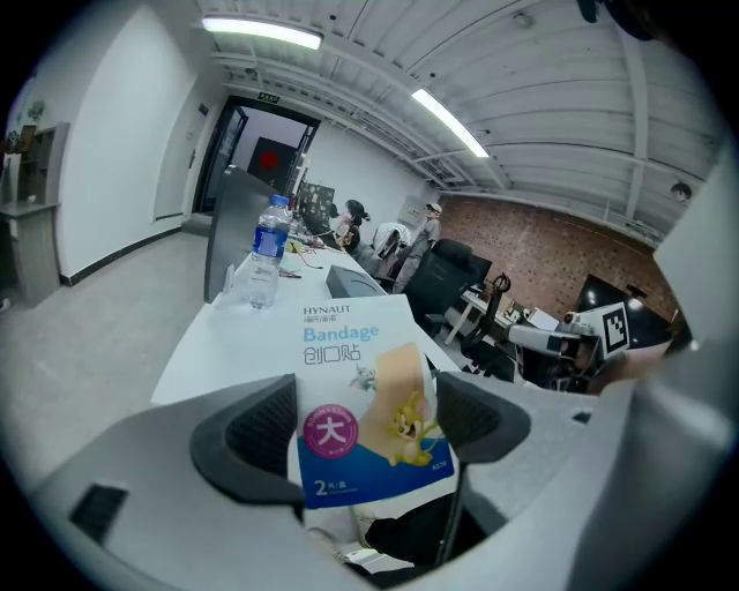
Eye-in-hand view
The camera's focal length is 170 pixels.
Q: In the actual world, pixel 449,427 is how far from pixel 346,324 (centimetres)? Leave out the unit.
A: 8
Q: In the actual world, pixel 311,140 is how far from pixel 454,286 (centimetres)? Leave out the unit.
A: 357
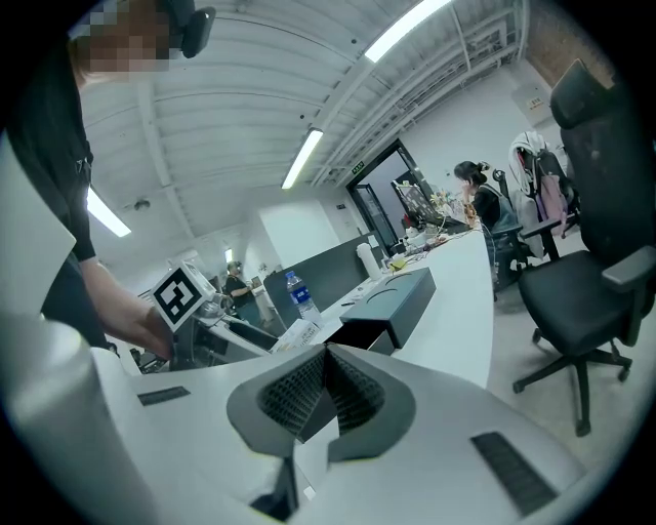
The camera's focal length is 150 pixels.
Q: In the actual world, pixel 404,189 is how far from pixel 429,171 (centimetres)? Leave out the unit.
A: 222
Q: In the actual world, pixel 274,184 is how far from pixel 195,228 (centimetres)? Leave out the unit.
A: 186
